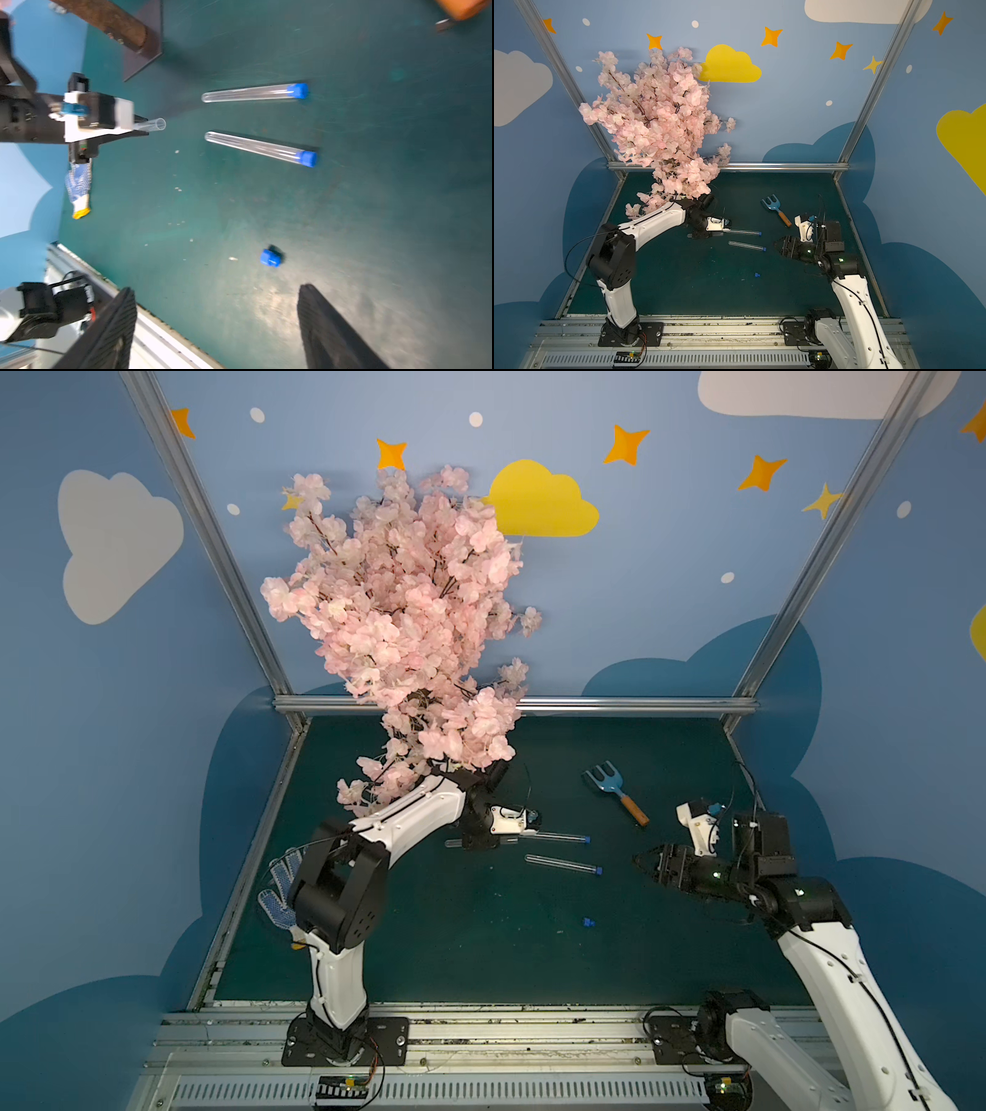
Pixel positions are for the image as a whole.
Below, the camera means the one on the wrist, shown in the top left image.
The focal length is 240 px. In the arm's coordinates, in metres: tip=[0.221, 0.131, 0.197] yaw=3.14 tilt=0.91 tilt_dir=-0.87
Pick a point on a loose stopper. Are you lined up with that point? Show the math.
Loose stopper: at (270, 258)
Going straight down, the gripper lands at: (334, 251)
Offset right in the image ≈ -0.066 m
Offset up in the image ≈ -0.011 m
Image right, in the arm's axes = (cos(yaw), sin(yaw)) = (cos(3.14), sin(3.14)) = (-1.000, 0.002)
Image up, in the arm's axes = (-sin(yaw), cos(yaw)) = (-0.002, -1.000)
Move = offset right × image right + offset up × image up = -0.066 × (-1.000, 0.002) + (-0.011) × (-0.002, -1.000) = (0.066, 0.011) m
Goal = tip + move = (0.221, 0.131) + (0.066, 0.011) = (0.287, 0.142) m
Length of the move = √(0.066² + 0.011²) = 0.067 m
Lined up (within 0.02 m)? 0.067 ≥ 0.02, so no
